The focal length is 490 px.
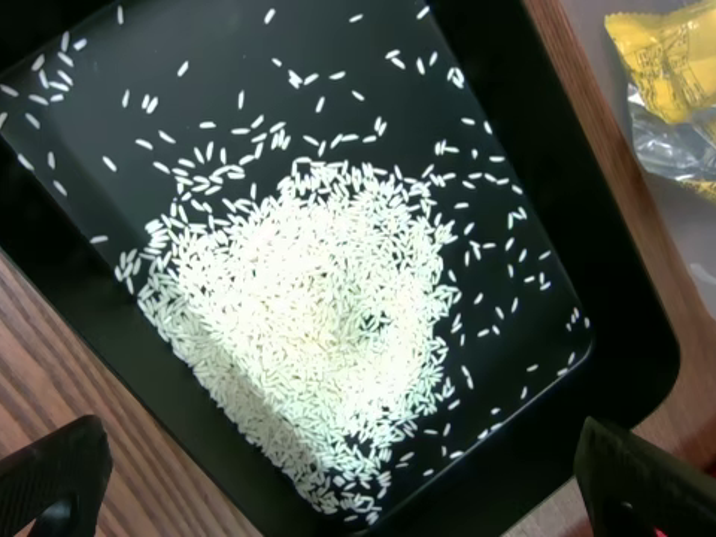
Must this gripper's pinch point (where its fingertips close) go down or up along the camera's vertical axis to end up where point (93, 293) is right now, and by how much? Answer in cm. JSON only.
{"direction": "up", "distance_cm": 2.5}

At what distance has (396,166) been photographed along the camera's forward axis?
0.207 meters

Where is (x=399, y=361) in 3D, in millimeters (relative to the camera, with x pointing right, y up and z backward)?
(19, -43, -222)

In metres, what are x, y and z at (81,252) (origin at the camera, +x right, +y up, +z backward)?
(-0.104, 0.006, -0.178)

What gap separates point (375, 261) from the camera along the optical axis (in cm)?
21.1

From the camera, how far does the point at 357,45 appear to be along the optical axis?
0.638ft

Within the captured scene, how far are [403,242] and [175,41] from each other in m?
0.120

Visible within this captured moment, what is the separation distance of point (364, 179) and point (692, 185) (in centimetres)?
15.1

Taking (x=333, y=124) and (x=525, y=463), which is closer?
(x=333, y=124)

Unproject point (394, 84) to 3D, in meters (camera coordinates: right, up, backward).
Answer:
(0.015, 0.076, -0.201)

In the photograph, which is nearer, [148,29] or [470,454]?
[148,29]

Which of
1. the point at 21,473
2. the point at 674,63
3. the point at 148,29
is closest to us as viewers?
the point at 21,473

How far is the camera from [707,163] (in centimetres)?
21.4

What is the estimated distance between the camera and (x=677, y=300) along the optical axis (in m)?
0.265

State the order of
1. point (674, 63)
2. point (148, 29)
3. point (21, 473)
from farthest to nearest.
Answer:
point (674, 63)
point (148, 29)
point (21, 473)

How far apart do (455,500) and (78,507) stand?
186 millimetres

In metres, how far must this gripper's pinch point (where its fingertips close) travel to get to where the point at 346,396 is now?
0.125

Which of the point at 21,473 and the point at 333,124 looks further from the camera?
the point at 333,124

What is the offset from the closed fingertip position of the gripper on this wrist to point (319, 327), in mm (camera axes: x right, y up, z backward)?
(-13, 9, -114)

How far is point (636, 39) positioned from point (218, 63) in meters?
0.181

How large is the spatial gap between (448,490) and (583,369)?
9.2 cm

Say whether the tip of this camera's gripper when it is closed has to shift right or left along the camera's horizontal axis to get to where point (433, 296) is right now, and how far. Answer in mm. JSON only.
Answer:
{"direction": "right", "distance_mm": 37}

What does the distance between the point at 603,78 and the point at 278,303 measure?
0.182 meters

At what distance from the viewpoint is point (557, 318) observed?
24.3cm

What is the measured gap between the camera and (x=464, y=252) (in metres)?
0.222

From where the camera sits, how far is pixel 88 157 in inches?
6.96

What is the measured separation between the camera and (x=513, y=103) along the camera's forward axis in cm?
19.9
